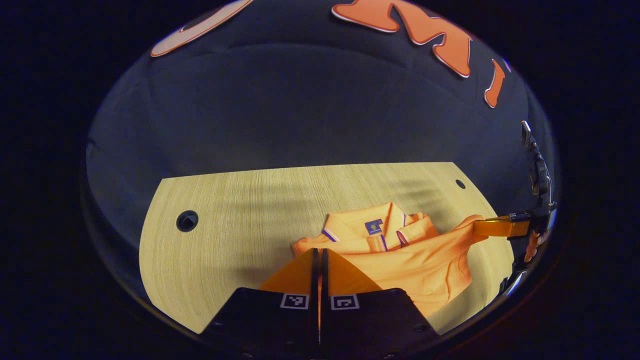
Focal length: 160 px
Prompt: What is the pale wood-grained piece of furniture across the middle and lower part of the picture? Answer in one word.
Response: Table

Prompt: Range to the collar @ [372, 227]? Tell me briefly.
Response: Its depth is about 27.9cm.

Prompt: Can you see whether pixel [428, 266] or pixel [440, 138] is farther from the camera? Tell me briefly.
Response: Pixel [440, 138], it's more distant.

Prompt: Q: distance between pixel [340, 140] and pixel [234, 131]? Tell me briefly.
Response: Somewhere around 22.4cm.

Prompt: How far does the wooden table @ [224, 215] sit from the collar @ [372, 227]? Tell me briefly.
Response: Around 28.5cm.

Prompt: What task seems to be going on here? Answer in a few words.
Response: Handling or folding a shirt

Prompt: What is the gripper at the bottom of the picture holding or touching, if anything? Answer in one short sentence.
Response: It doesn't clearly hold anything, though its fingers are right in front of the orange shirt.

